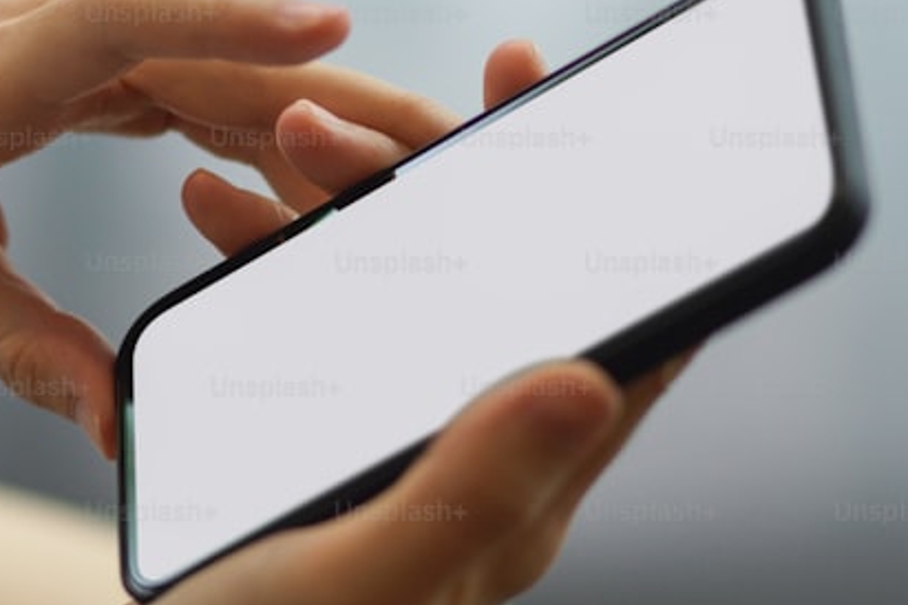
At what distance from the camera does the smartphone at (493, 270) appear (inches)?
=> 18.8 inches
The length of the phone frame at (610, 352) is what (inches)?
=> 5.0 inches
how long the smartphone at (493, 270) is (inches)?
=> 5.4 inches
Say the depth of the phone frame at (610, 352). Give it in inches.
=> 17.5 inches
